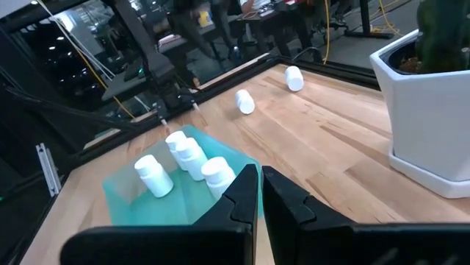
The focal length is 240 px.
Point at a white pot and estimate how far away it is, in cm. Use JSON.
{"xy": [427, 98], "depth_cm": 19.8}
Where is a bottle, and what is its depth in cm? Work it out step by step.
Pixel: (192, 154)
Opposite edges: (184, 165), (203, 152)
Apparent size = sqrt((203 - 184)^2 + (165 - 152)^2) = 23 px
True size ≈ 3.9 cm
Distance from the camera = focal length * true size / apparent size = 240 * 3.9 / 23 = 40.7 cm
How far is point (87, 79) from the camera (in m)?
3.223
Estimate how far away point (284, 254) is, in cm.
7.1
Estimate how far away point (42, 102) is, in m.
0.617
